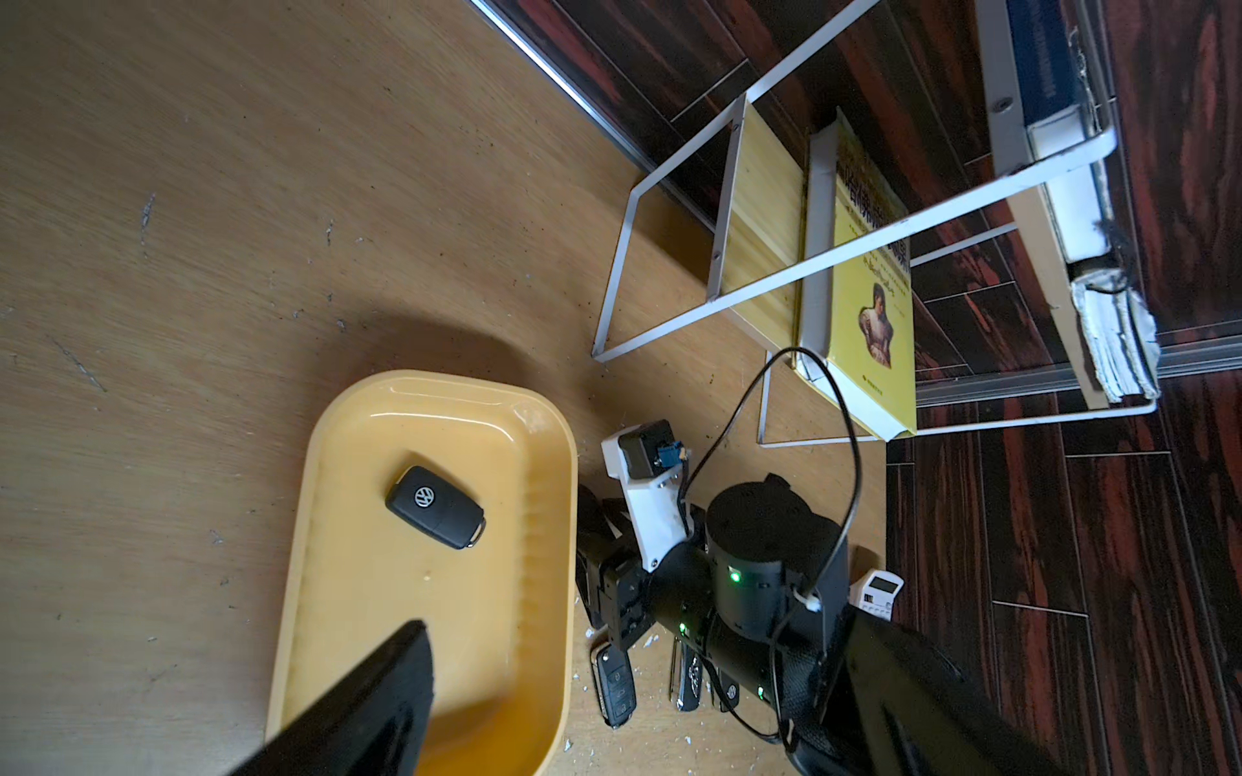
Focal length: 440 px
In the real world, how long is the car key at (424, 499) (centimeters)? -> 6.9
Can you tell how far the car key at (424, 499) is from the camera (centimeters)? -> 30.7
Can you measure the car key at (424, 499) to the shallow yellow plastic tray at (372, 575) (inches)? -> 2.2
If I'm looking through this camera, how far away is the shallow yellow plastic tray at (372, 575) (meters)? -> 0.297
